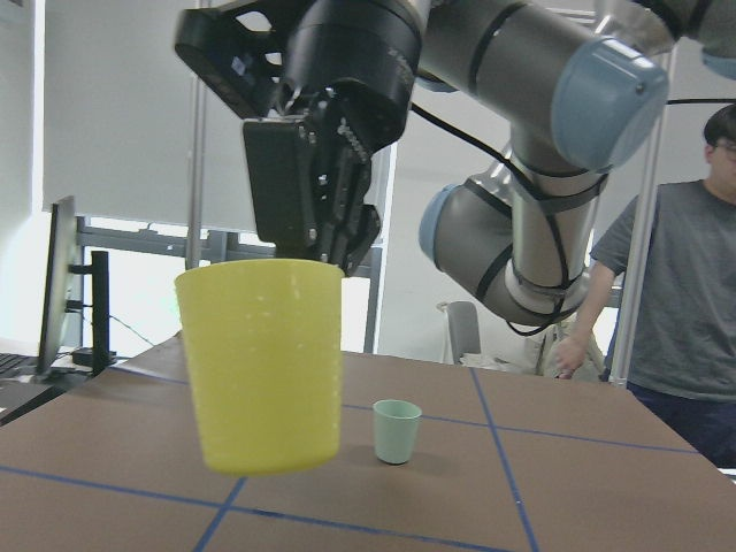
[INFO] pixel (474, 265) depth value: 58.1 cm.
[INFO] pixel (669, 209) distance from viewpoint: 172.1 cm.
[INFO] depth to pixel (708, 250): 169.4 cm.
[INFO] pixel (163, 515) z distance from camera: 65.7 cm.
